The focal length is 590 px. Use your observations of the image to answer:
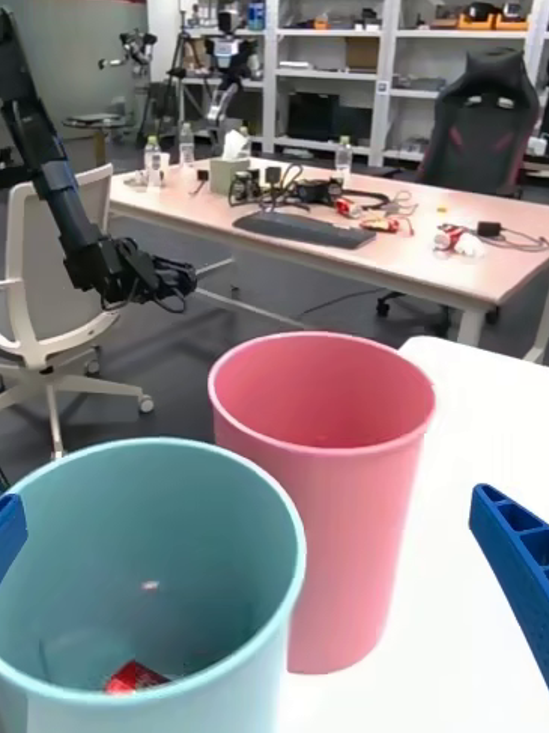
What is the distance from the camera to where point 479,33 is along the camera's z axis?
5.79 meters

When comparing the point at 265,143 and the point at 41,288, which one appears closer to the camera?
the point at 41,288

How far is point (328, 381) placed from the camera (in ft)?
1.66

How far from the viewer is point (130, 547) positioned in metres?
0.38

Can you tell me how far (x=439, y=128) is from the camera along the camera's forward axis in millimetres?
3043

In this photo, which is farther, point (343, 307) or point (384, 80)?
point (384, 80)

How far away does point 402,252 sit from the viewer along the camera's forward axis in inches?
67.26

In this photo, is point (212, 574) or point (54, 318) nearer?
point (212, 574)

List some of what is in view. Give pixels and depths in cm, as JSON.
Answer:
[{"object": "pink bin", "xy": [346, 563], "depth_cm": 41.1}, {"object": "red aluminum can", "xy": [137, 676], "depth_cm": 40.5}]

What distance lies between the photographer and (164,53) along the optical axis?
25.660 feet

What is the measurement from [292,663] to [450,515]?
25.0cm

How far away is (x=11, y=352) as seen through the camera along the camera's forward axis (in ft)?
5.90

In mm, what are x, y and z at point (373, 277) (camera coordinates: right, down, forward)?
(270, -243, 1613)

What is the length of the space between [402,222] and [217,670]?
192.9 centimetres

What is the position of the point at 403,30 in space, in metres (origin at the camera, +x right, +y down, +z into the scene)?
(1.375, -3.565, 6.138)

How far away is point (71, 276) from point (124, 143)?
289.05 inches

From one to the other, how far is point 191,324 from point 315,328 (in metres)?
0.62

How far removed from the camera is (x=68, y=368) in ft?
7.60
